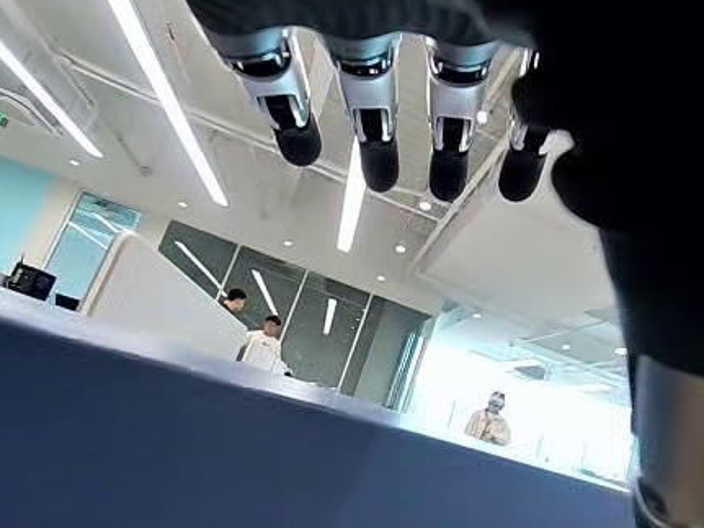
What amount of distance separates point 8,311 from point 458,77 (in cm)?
10.9

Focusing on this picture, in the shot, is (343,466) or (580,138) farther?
(343,466)

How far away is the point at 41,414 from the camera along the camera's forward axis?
0.070 metres

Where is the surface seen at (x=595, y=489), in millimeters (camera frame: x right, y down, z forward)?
(69, 64, 133)

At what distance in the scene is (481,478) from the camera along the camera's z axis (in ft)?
0.362

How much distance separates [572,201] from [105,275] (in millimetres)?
716

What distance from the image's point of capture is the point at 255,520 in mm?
84

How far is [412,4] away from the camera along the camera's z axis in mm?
69

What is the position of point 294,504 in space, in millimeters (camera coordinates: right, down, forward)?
(-10, 42, 87)

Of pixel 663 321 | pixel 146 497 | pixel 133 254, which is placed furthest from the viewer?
pixel 133 254

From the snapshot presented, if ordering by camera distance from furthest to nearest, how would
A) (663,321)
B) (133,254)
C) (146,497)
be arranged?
(133,254) → (146,497) → (663,321)

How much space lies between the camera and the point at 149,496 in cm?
7.6

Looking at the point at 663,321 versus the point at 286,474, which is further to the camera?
the point at 286,474

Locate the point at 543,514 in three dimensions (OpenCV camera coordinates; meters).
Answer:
(0.049, 0.064, 0.122)

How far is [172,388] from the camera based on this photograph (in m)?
0.078

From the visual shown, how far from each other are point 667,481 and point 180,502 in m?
0.072

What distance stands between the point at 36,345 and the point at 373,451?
57 mm

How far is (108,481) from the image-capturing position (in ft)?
0.241

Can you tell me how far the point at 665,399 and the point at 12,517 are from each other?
84 millimetres

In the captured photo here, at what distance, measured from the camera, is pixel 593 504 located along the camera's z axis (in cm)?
13.2

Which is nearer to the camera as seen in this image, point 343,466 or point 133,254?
point 343,466

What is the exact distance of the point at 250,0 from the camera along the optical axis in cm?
7.5
